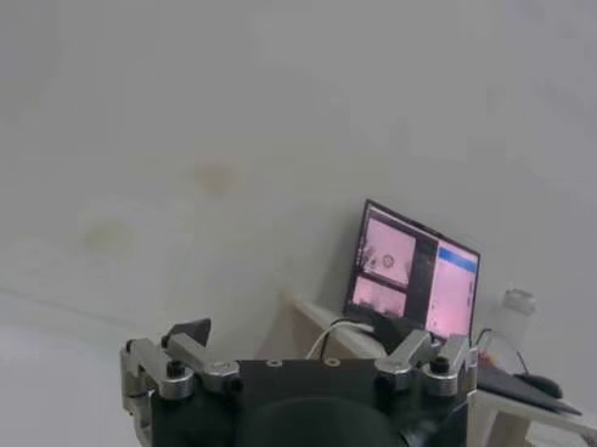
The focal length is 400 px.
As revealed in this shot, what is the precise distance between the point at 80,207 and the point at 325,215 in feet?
1.626

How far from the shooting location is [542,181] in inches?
45.12

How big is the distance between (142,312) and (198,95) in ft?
1.435

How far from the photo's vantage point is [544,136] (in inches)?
44.60

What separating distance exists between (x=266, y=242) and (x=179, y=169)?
235 mm

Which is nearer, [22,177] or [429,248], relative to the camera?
[22,177]

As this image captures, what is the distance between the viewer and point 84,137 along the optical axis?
27.40 inches

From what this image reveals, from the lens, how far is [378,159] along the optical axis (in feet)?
3.095

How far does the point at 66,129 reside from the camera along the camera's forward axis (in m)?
0.682

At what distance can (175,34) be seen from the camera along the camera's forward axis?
2.440 ft

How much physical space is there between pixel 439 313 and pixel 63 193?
2.697ft

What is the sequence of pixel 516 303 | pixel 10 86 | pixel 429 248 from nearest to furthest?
pixel 10 86, pixel 429 248, pixel 516 303

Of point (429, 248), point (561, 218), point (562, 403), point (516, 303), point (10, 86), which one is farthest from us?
point (561, 218)

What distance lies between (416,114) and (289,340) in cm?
60.5

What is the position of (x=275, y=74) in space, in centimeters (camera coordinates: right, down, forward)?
(-4.9, -30.7, 82.9)

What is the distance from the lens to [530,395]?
69.0cm

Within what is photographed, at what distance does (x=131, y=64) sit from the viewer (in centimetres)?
71.7

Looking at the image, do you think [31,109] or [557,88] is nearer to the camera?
[31,109]

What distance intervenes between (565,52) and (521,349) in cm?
82.7

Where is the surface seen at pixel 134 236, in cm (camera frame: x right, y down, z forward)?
(-31.3, 2.4, 74.5)

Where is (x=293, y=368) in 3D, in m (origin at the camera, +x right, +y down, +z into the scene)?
(-0.002, 0.058, 0.159)

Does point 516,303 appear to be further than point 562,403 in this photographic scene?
Yes

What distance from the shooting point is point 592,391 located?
1.305 meters
